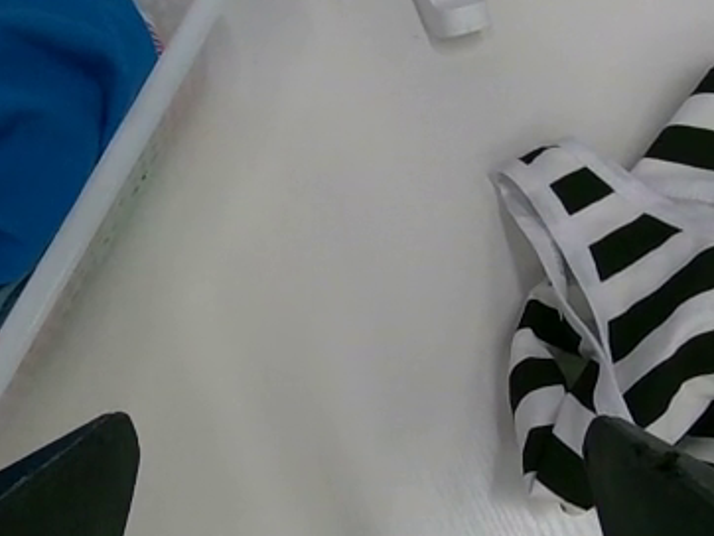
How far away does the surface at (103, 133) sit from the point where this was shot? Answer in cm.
32.5

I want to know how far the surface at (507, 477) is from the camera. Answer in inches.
14.7

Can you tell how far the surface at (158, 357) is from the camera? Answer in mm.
400

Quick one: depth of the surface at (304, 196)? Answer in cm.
42.6

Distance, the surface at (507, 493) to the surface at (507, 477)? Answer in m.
0.008

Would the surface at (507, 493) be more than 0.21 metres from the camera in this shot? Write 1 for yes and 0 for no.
1

